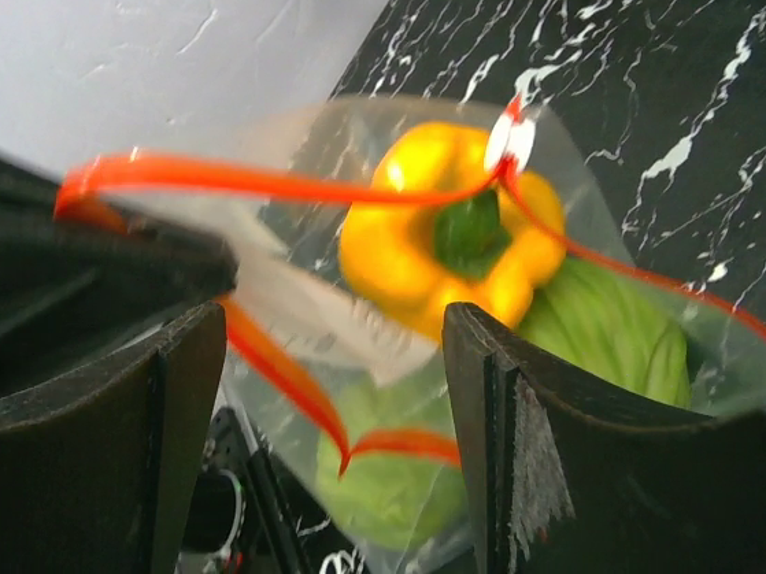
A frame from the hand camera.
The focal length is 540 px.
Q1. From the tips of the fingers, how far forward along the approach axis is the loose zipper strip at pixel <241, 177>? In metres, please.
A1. The fingertips would draw level with the loose zipper strip at pixel <241, 177> after a forward move of 0.016 metres.

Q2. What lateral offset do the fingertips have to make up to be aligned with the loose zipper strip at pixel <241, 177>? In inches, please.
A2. With respect to the gripper tips, the lateral displacement of the loose zipper strip at pixel <241, 177> is 0.9 inches left.

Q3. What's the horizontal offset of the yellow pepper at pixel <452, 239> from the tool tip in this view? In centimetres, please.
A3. Laterally, the yellow pepper at pixel <452, 239> lies away from the gripper tips by 3.8 centimetres right.

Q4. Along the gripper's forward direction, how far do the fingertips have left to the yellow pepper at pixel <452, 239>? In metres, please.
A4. The fingertips would draw level with the yellow pepper at pixel <452, 239> after a forward move of 0.033 metres.

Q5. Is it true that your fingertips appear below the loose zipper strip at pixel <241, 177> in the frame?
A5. Yes.

